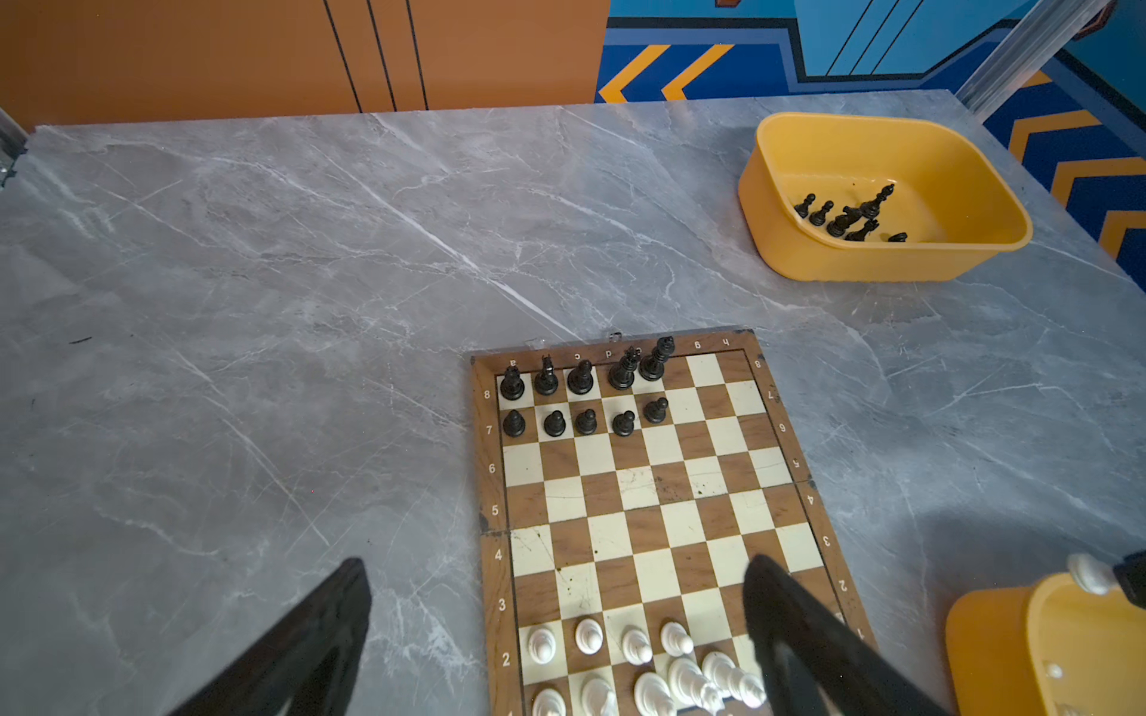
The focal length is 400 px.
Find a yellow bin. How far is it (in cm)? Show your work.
Position in the image: (837, 157)
Edges: (884, 281), (887, 118)
Size in pixels = sqrt((887 - 884)**2 + (281 - 118)**2) = 163 px
Real size ~ 17.2 cm
Depth = focal length * real size / size in pixels = 400 * 17.2 / 163 = 42.2 cm
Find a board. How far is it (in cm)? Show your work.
Position in the image: (627, 528)
Edges: (480, 542), (824, 508)
Size in pixels = sqrt((824 - 480)**2 + (542 - 508)**2) = 346 px
Real size ~ 23.9 cm
Depth = focal length * real size / size in pixels = 400 * 23.9 / 346 = 27.6 cm
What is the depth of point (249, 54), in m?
0.39
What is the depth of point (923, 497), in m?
0.31
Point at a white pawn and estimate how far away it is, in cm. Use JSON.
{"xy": [738, 684], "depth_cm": 20.5}
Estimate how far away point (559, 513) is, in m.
0.27
